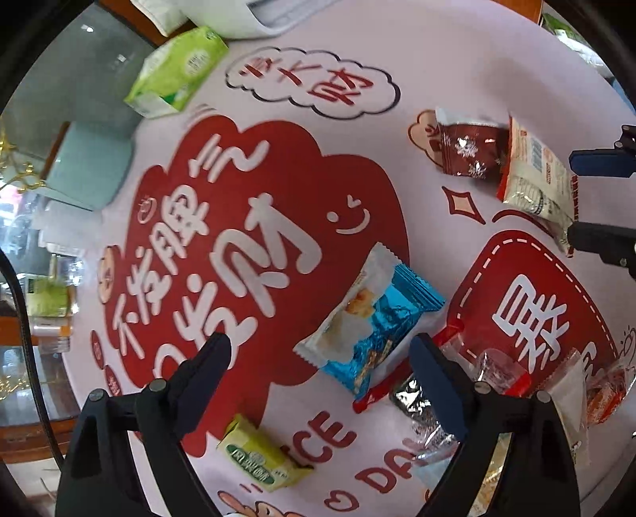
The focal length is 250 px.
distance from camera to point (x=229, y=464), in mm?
158 millimeters.
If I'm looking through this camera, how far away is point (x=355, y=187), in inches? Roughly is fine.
Maybe 6 inches.
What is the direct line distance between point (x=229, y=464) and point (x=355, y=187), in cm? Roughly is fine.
Roughly 25 centimeters.
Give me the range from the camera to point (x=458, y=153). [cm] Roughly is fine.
That's 12 centimeters.
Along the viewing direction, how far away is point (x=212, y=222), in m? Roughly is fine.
Maybe 0.18 meters.
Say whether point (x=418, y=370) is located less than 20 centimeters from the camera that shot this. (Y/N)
Y
